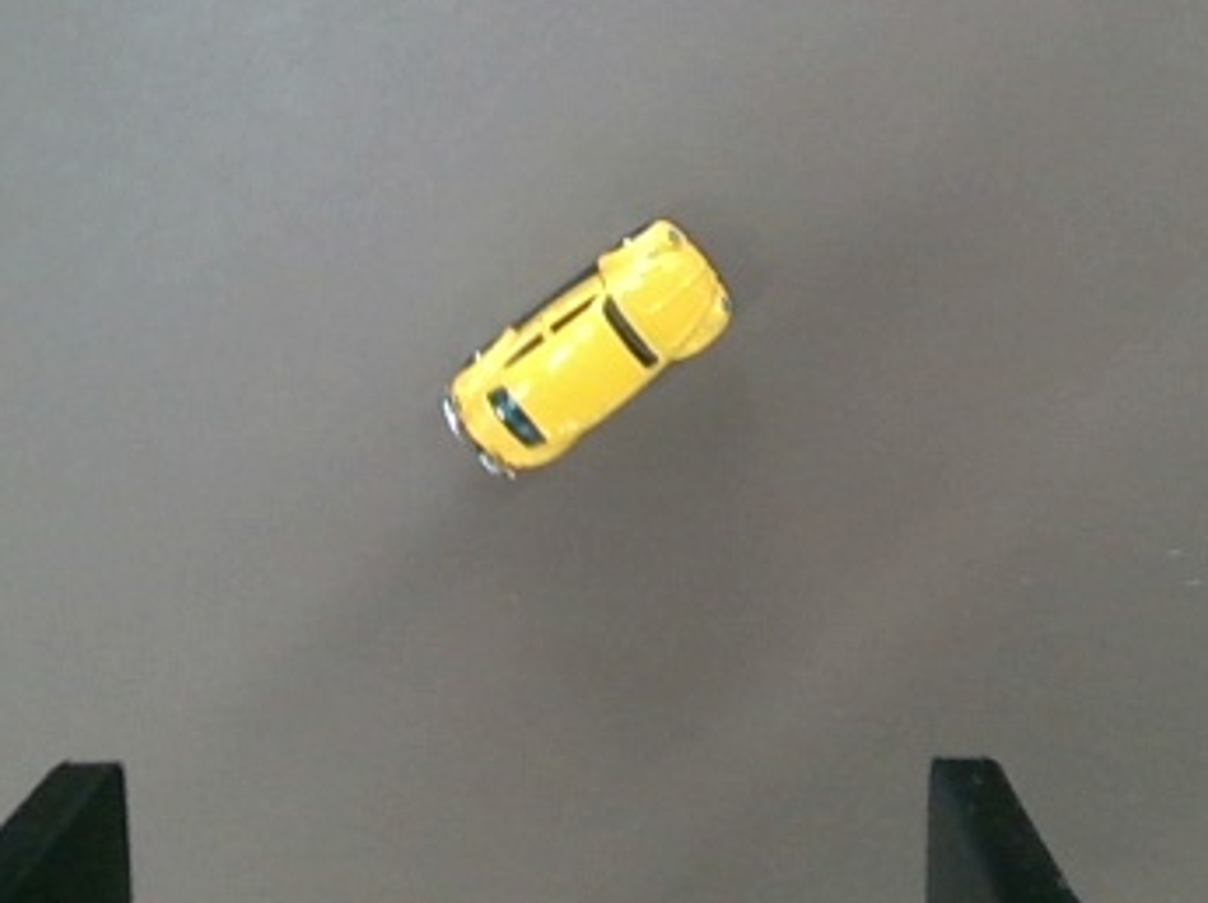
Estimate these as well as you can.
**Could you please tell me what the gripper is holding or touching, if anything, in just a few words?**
Nothing at all.

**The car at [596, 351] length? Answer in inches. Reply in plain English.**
Around 4.3 inches, longest side.

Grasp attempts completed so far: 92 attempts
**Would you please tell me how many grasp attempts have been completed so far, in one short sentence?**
So far, 92 grasp attempts have been completed.

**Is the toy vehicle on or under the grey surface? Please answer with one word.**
On

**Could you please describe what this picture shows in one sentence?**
A small yellow toy car sits on a plain grey surface, seen from above, with two dark gripper fingers at the bottom corners of the view.

